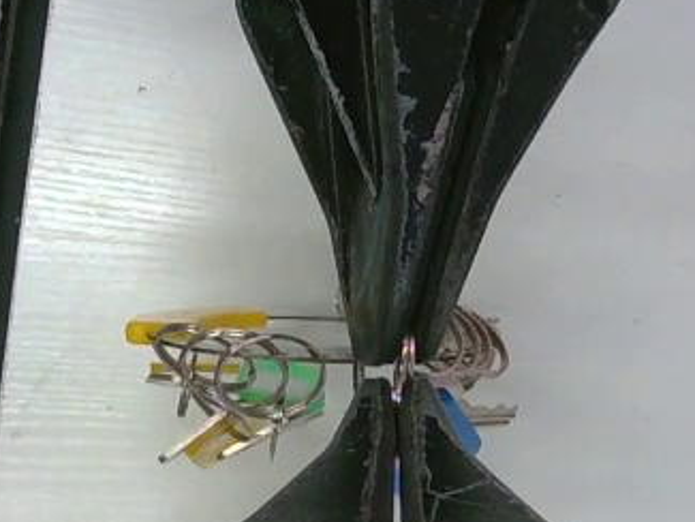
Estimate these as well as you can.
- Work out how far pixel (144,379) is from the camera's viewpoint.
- 27.9 centimetres
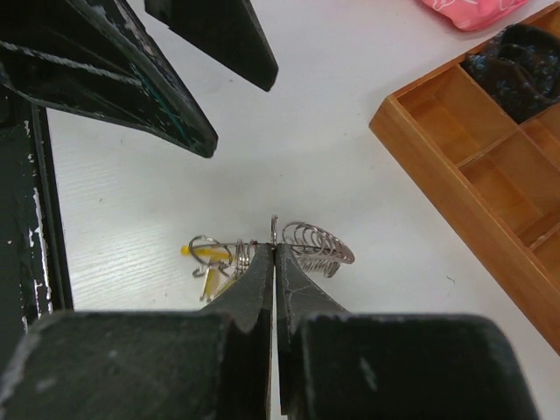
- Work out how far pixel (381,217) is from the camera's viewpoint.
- 31.4 centimetres
